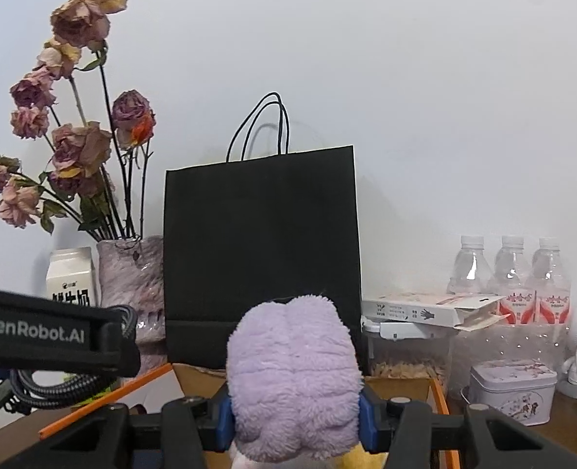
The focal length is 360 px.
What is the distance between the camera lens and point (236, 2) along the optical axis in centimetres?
56.9

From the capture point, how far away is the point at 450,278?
0.475 m

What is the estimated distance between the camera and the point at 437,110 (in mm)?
486

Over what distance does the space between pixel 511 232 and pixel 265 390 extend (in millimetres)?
482

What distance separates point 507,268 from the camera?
0.437 meters

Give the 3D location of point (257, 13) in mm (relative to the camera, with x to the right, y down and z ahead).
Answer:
(-56, -400, 558)

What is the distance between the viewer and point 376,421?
90 mm

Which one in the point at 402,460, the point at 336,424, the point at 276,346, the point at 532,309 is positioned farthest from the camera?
the point at 532,309

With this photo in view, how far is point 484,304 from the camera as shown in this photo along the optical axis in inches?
13.03

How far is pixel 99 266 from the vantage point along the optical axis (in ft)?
1.564

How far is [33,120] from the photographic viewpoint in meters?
0.437

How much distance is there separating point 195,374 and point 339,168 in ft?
0.995

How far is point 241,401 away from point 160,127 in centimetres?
58.4

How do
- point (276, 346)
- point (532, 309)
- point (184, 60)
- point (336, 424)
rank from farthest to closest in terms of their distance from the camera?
point (184, 60)
point (532, 309)
point (276, 346)
point (336, 424)

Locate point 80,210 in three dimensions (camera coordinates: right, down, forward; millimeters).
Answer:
(-312, -49, 483)

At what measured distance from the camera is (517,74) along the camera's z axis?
455mm

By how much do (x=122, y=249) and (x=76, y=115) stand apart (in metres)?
0.392

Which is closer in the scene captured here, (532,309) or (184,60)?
(532,309)

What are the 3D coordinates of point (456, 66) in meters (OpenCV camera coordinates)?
(0.255, -0.275, 0.479)

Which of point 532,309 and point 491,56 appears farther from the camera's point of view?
point 491,56

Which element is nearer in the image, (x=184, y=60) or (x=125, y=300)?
(x=125, y=300)

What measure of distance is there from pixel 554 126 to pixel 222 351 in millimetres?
597

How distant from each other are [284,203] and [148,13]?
56.0cm
